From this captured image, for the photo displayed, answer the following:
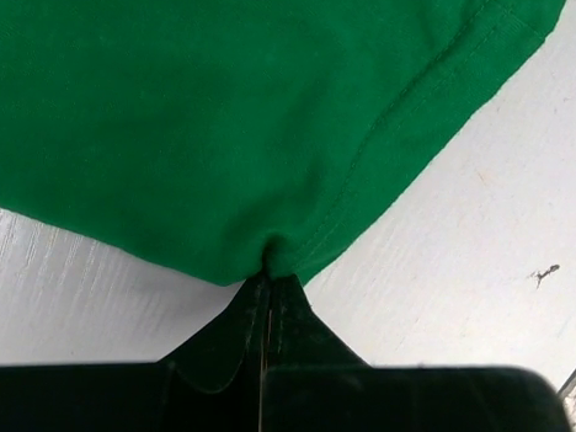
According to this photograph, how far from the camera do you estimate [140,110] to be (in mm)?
118

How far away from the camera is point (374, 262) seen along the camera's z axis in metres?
0.166

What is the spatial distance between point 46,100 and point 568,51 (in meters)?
0.157

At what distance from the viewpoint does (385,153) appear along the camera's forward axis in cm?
14.5

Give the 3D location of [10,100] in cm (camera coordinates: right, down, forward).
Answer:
(-6.2, -2.6, 10.8)

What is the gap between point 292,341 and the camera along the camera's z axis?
0.289 ft

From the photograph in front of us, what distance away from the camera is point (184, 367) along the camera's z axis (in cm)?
7.6

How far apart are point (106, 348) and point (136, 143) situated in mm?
63

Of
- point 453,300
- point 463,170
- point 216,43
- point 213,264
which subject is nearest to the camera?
point 216,43

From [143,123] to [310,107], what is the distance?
0.145 ft

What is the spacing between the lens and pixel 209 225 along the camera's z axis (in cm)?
13.5

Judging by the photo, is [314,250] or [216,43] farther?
[314,250]

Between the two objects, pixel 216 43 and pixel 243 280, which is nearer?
pixel 216 43

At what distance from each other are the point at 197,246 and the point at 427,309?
0.323 ft

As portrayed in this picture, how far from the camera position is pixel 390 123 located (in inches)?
5.55

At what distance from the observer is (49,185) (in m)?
0.118

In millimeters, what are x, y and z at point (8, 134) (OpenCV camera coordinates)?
(-64, -18, 110)

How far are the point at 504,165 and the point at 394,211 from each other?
0.045m

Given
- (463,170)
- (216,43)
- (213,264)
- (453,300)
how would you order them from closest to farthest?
1. (216,43)
2. (213,264)
3. (463,170)
4. (453,300)

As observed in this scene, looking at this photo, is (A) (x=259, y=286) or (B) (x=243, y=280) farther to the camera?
(B) (x=243, y=280)

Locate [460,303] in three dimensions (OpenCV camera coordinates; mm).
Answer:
(70, 35, 192)

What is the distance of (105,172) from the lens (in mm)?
121
